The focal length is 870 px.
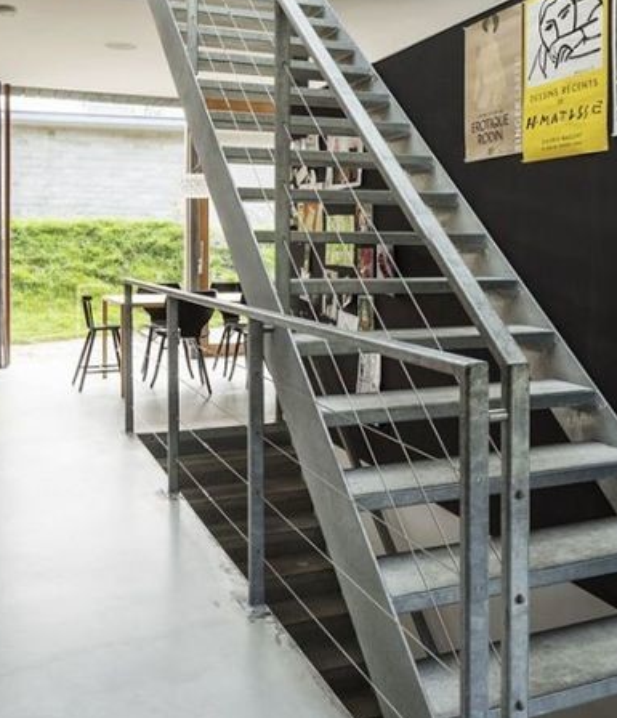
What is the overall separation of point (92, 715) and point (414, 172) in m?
2.42

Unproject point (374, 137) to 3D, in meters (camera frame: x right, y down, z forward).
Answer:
(0.15, -0.52, 1.99)

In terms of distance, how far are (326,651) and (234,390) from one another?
155 inches

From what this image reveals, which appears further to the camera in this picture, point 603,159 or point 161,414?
point 161,414

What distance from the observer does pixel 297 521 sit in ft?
13.2

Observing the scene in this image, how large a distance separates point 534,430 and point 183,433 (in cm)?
224

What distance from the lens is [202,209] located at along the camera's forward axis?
368 inches

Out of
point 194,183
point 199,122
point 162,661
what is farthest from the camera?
point 194,183

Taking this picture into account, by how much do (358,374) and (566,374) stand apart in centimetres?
154

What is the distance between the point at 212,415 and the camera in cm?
586

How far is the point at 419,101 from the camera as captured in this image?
3834 mm

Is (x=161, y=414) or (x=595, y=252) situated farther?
(x=161, y=414)

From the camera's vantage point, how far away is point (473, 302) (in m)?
1.53

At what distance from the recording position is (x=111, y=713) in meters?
2.24

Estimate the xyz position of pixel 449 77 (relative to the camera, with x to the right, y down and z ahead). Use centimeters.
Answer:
(59, -118, 351)

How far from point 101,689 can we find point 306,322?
3.46ft

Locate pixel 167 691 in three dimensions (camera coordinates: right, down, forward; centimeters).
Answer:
(-34, 81, 232)

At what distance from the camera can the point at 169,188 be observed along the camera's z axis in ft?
33.7

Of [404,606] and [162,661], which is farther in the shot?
[162,661]

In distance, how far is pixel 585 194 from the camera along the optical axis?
2767mm

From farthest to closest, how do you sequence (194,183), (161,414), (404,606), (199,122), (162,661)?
(194,183)
(161,414)
(199,122)
(162,661)
(404,606)

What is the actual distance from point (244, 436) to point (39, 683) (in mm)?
2644

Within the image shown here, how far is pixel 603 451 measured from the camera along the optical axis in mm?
2679
